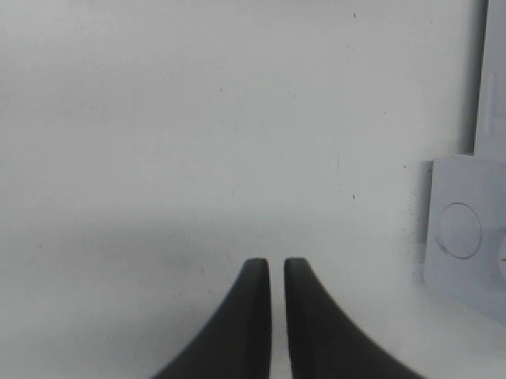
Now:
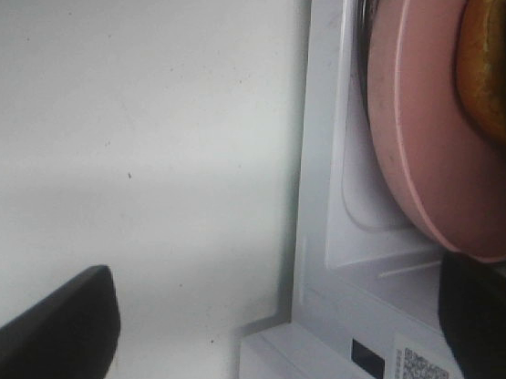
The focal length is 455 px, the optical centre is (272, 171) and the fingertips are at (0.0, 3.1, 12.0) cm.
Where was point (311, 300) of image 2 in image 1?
[498, 125]
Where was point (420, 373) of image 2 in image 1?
out of view
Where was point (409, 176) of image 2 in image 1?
out of view
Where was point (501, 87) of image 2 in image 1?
out of view
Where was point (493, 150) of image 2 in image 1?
out of view
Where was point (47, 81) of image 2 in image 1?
out of view
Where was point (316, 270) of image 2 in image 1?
[505, 96]
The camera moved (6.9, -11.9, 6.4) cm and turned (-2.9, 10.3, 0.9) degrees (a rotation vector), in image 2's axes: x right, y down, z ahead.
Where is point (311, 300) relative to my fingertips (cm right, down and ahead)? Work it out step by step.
In image 1: (498, 125)
Lens distortion: small
Corrected for the turn = (498, 125) rotated by (2.9, -10.3, -0.9) degrees = (404, 103)
Parallax in y = 103 − 300 = -197 px
Pixels from centre = 103 − 171 = -68 px
Depth = (focal length × move down − pixels from centre × move ahead) ÷ parallax = (455 × (-11.9) − (-68) × 6.4) ÷ (-197) = (-5414.5 − (-435.2)) ÷ (-197) = -4979.3 ÷ (-197) = 25.3 cm
Right of the camera = (x − centre x) × depth ÷ focal length = (311 − 272) × 25.3 ÷ 455 = 2.2 cm
Down from the camera = (y − centre y) × depth ÷ focal length = (300 − 171) × 25.3 ÷ 455 = 7.2 cm
From the fingertips = (right, down, depth) − fingertips = (2.2, 7.2, 25.3) − (0.0, 3.1, 12.0) = (2.2, 4.1, 13.3) cm
Is that point where the fingertips would close? no
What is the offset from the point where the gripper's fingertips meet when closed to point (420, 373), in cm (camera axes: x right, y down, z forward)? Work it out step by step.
In image 1: out of view, so can't triangulate
Estimated depth ≈ 19.5 cm
Right of the camera ≈ 6.3 cm
Down from the camera ≈ 8.5 cm
From the fingertips = (right, down, depth) − fingertips = (6.3, 8.5, 19.5) − (0.0, 3.1, 12.0) = (6.3, 5.4, 7.5) cm
Is that point where the fingertips would close? no
